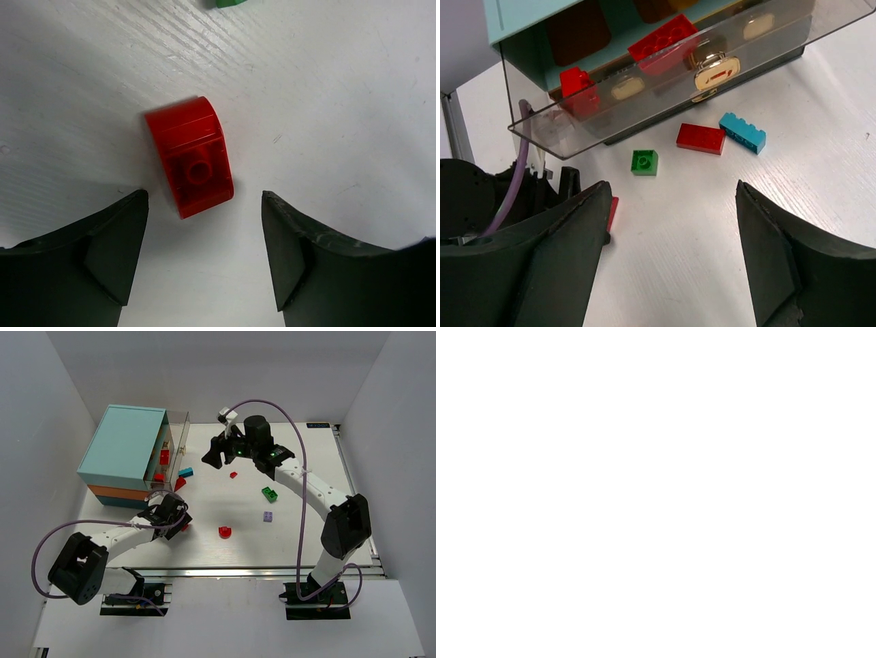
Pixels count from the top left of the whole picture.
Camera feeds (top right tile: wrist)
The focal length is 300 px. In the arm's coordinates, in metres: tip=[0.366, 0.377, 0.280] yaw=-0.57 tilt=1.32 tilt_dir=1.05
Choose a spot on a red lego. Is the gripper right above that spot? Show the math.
Red lego: pixel (700, 138)
Spot straight below the gripper: (720, 251)
Offset right in the image ≈ -0.020 m
Offset up in the image ≈ 0.150 m
Image right, in the arm's axes = (cos(yaw), sin(yaw)) = (cos(-0.57), sin(-0.57)) = (0.842, -0.540)
Image up, in the arm's axes = (-sin(yaw), cos(yaw)) = (0.540, 0.842)
Move = offset right · image right + offset up · image up = -0.020 · (0.842, -0.540) + 0.150 · (0.540, 0.842) = (0.064, 0.137) m
New position = tip + move = (0.366, 0.377) + (0.064, 0.137) = (0.430, 0.514) m
Distance to move = √(0.064² + 0.137²) = 0.151 m
Lined up (within 0.02 m)? 0.151 ≥ 0.02, so no
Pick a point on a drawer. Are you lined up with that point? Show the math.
Drawer: pixel (692, 59)
Spot straight below the gripper: (720, 251)
Offset right in the image ≈ 0.002 m
Offset up in the image ≈ 0.119 m
Image right, in the arm's axes = (cos(yaw), sin(yaw)) = (cos(-0.57), sin(-0.57)) = (0.842, -0.540)
Image up, in the arm's axes = (-sin(yaw), cos(yaw)) = (0.540, 0.842)
Move = offset right · image right + offset up · image up = 0.002 · (0.842, -0.540) + 0.119 · (0.540, 0.842) = (0.066, 0.099) m
New position = tip + move = (0.366, 0.377) + (0.066, 0.099) = (0.432, 0.476) m
Distance to move = √(0.066² + 0.099²) = 0.119 m
Lined up (within 0.02 m)? 0.119 ≥ 0.02, so no
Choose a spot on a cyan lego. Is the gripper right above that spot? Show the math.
Cyan lego: pixel (742, 132)
Spot straight below the gripper: (720, 251)
Offset right in the image ≈ 0.037 m
Offset up in the image ≈ 0.146 m
Image right, in the arm's axes = (cos(yaw), sin(yaw)) = (cos(-0.57), sin(-0.57)) = (0.842, -0.540)
Image up, in the arm's axes = (-sin(yaw), cos(yaw)) = (0.540, 0.842)
Move = offset right · image right + offset up · image up = 0.037 · (0.842, -0.540) + 0.146 · (0.540, 0.842) = (0.110, 0.103) m
New position = tip + move = (0.366, 0.377) + (0.110, 0.103) = (0.476, 0.480) m
Distance to move = √(0.110² + 0.103²) = 0.151 m
Lined up (within 0.02 m)? 0.151 ≥ 0.02, so no
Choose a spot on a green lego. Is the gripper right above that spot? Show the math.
Green lego: pixel (643, 161)
Spot straight below the gripper: (720, 251)
Offset right in the image ≈ -0.105 m
Offset up in the image ≈ 0.124 m
Image right, in the arm's axes = (cos(yaw), sin(yaw)) = (cos(-0.57), sin(-0.57)) = (0.842, -0.540)
Image up, in the arm's axes = (-sin(yaw), cos(yaw)) = (0.540, 0.842)
Move = offset right · image right + offset up · image up = -0.105 · (0.842, -0.540) + 0.124 · (0.540, 0.842) = (-0.021, 0.161) m
New position = tip + move = (0.366, 0.377) + (-0.021, 0.161) = (0.345, 0.538) m
Distance to move = √((-0.021)² + 0.161²) = 0.162 m
Lined up (within 0.02 m)? 0.162 ≥ 0.02, so no
